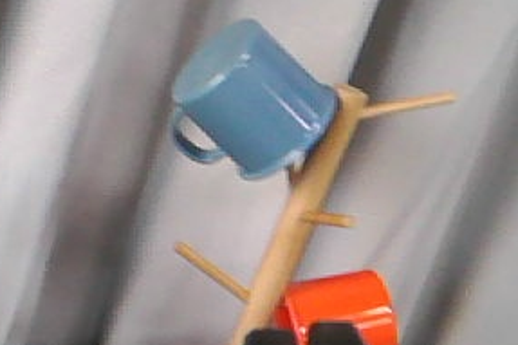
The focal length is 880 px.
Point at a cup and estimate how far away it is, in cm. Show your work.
Pixel: (257, 103)
Endpoints: (189, 61), (302, 159)
Size in pixels = √((302 - 189)² + (159 - 61)²) = 150 px
Physical size ≈ 8.5 cm
Depth = focal length · physical size / size in pixels = 880 · 8.5 / 150 = 49.9 cm
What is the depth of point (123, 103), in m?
0.630
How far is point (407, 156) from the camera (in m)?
0.695
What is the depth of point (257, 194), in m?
0.667
